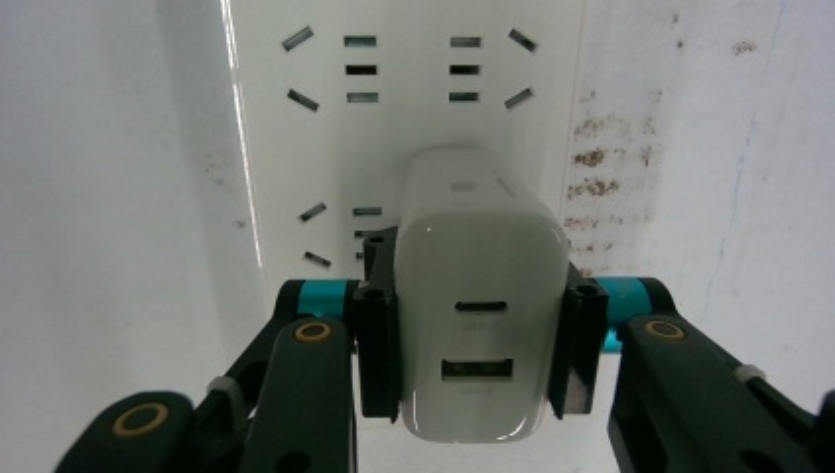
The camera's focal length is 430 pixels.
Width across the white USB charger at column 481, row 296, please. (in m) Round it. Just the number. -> 0.03
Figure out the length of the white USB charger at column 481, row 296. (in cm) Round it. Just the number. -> 7
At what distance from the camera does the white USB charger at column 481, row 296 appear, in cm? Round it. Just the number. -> 8
